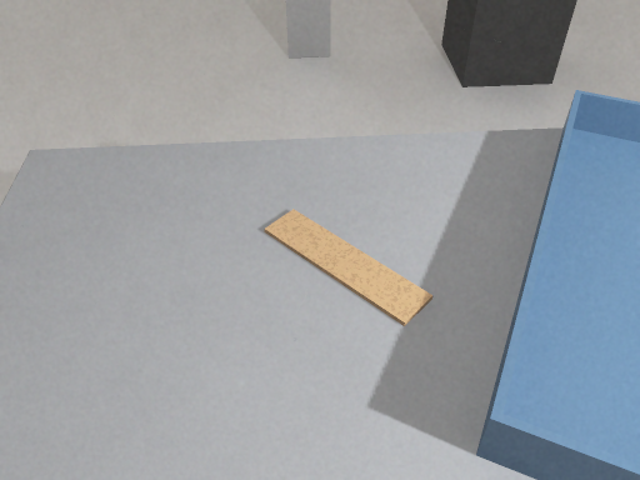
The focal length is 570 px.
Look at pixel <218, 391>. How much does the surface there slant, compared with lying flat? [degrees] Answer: 0 degrees
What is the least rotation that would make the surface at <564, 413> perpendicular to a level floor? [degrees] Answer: 90 degrees
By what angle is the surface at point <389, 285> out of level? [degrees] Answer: 0 degrees
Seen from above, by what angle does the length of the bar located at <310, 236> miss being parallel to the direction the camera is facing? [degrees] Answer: 47 degrees
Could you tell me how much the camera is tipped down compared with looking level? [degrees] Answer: 44 degrees
